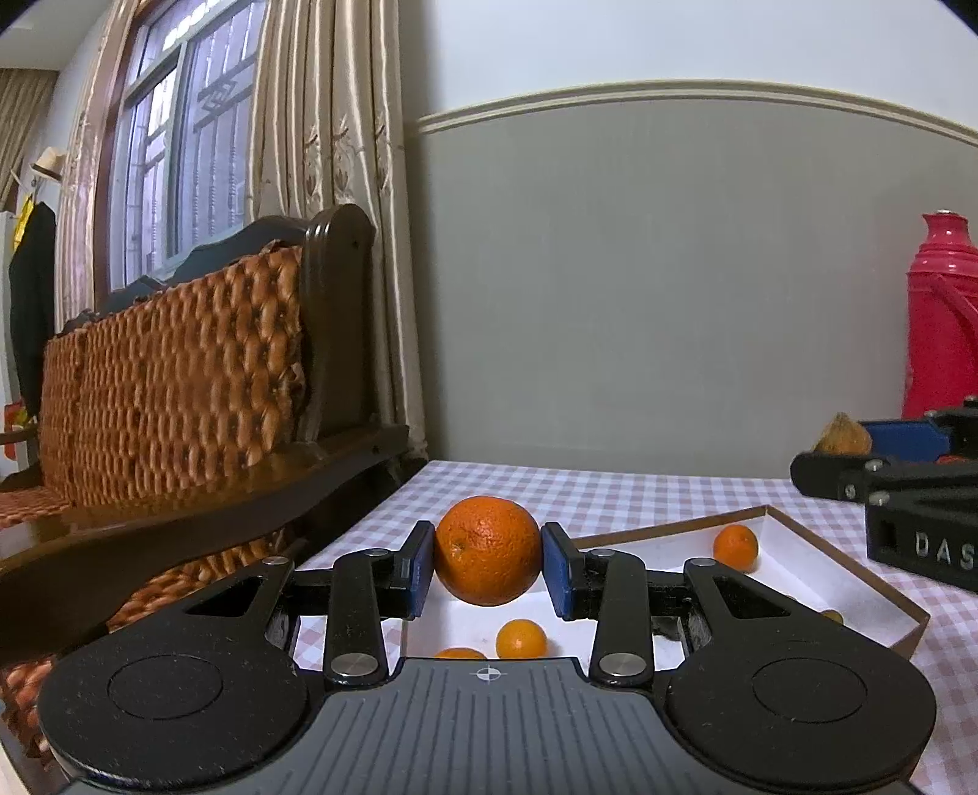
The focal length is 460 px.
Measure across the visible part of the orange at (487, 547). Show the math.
Actual size ≈ 3.5 cm
Edge pixels: (487, 496), (487, 605)
Size in pixels = 605 - 496 = 109 px
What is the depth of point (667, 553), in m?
0.357
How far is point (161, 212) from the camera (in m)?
1.040
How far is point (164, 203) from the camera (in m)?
1.029
